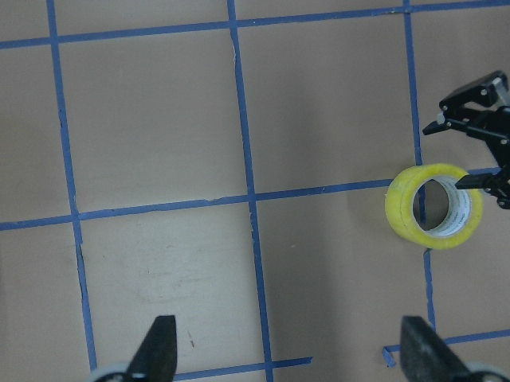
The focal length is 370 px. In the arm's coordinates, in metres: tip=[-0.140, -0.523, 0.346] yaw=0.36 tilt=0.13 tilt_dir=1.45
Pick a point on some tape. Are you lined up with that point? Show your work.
Tape: pixel (460, 222)
Spot straight below the gripper: (252, 235)
Gap right in the image ≈ 0.275 m
Gap up in the image ≈ 0.014 m
Image right, in the arm's axes = (cos(yaw), sin(yaw)) = (cos(0.36), sin(0.36)) = (0.936, 0.352)
Image up, in the arm's axes = (-sin(yaw), cos(yaw)) = (-0.352, 0.936)
Move = gap right × image right + gap up × image up = 0.275 × (0.936, 0.352) + 0.014 × (-0.352, 0.936) = (0.252, 0.110) m
Goal = tip + move = (-0.140, -0.523) + (0.252, 0.110) = (0.112, -0.413) m
Distance to move = √(0.252² + 0.110²) = 0.275 m
Lined up (within 0.02 m)? 0.275 ≥ 0.02, so no
